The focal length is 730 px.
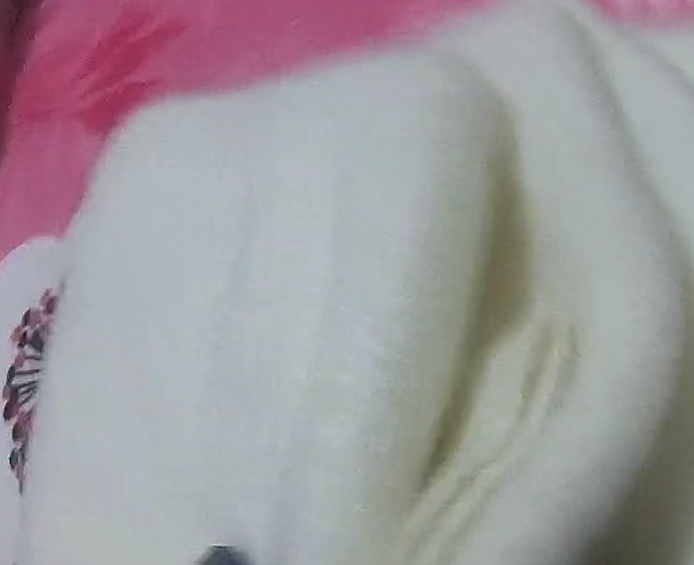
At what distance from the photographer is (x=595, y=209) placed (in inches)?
5.28

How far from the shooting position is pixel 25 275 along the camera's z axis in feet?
1.275

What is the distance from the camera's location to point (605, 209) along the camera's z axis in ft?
0.437

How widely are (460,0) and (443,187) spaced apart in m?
0.162

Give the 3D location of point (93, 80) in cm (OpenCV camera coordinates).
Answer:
(-16.5, -13.7, 45.5)

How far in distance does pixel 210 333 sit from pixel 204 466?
3.1 centimetres

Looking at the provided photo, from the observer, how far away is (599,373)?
0.114 m

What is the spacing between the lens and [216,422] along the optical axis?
145mm

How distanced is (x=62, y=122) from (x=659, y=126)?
1.320 ft

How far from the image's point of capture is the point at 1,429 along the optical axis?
340 mm

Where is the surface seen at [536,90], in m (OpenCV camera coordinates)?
(0.042, -0.044, 0.158)

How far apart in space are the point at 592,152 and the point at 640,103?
2.4cm

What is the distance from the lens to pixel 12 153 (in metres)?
0.480

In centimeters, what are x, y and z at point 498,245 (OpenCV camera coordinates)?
(2.9, -0.7, 14.1)

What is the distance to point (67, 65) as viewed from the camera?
19.44 inches

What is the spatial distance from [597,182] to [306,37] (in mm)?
220

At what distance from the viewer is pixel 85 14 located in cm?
52.8

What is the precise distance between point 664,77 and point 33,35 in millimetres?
574
